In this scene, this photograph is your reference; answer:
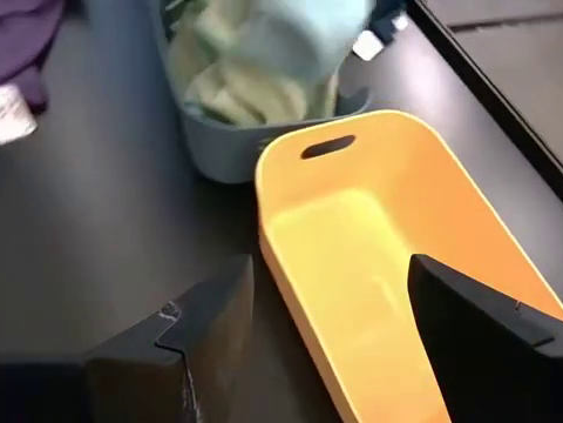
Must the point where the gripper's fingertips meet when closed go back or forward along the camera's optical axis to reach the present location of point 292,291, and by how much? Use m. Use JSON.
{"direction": "forward", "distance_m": 0.198}

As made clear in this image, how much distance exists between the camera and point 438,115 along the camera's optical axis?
544 mm

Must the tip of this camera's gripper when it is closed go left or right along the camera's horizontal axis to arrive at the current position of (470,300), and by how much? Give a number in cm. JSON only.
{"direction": "right", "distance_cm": 2.1}

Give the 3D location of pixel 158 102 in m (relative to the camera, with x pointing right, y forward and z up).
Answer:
(-0.146, 0.467, 0.130)

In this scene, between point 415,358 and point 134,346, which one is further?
point 415,358

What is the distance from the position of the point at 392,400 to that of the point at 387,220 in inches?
7.31

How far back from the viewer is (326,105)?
15.35 inches

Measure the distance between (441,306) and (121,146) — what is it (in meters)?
0.417

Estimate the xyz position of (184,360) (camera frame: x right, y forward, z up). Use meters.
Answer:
(-0.014, 0.057, -0.022)

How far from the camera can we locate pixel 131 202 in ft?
1.319

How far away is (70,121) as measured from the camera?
0.437 m

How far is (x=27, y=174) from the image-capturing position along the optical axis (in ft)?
1.304

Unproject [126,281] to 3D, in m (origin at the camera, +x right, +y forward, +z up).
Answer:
(-0.143, 0.363, -0.065)

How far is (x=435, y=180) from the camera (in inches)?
14.32

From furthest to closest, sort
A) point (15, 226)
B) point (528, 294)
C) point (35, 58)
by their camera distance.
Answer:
point (35, 58) → point (15, 226) → point (528, 294)

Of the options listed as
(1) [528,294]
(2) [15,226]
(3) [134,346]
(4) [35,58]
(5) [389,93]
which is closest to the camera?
(3) [134,346]

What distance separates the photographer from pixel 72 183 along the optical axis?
15.80 inches

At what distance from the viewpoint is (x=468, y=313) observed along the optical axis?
0.075 meters

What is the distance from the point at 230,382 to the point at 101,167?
388 millimetres

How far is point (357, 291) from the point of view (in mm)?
386

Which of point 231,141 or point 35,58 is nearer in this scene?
point 231,141

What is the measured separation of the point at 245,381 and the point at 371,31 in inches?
20.75

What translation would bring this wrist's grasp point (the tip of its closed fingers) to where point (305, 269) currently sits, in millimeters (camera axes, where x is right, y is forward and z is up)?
(8, 281, -41)

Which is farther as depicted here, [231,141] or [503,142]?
[503,142]

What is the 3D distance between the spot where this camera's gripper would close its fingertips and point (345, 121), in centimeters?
26.2

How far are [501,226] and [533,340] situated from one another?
0.297 metres

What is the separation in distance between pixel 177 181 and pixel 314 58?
19.5 cm
